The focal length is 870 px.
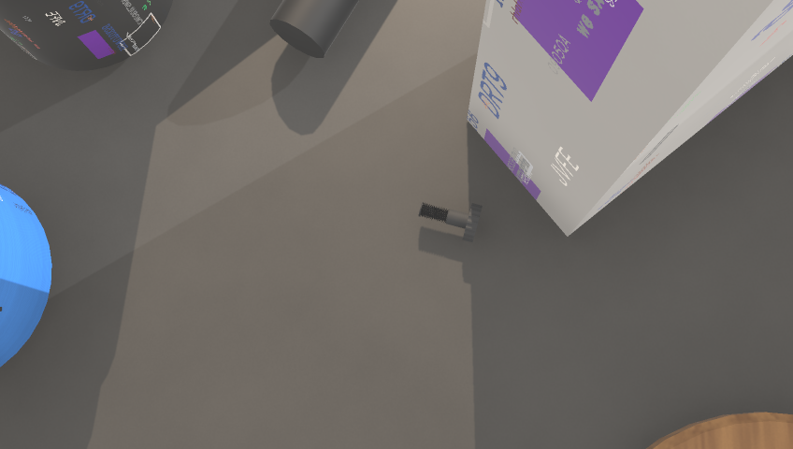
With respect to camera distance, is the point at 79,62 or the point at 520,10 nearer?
the point at 520,10

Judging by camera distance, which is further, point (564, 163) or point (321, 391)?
point (321, 391)

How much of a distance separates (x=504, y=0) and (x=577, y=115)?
0.038m

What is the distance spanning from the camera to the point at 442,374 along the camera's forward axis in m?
0.322

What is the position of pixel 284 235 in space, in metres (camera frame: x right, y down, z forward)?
(-0.043, 0.004, 0.334)

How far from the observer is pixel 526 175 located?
32.3cm

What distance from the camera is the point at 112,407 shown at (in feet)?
1.059

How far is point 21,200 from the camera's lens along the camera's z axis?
33.0 cm

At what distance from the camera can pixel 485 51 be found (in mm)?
270

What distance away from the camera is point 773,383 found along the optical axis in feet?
1.044

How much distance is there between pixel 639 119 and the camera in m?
0.208

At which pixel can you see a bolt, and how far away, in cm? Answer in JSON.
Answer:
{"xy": [454, 218], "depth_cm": 32.4}

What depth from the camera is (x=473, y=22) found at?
0.350 m

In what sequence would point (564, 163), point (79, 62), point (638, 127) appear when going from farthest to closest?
point (79, 62), point (564, 163), point (638, 127)

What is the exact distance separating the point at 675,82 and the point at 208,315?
0.207 m

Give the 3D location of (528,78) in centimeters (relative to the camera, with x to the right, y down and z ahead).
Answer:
(3.9, -4.3, 25.3)

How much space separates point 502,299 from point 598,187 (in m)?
0.077

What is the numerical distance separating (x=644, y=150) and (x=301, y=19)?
154mm
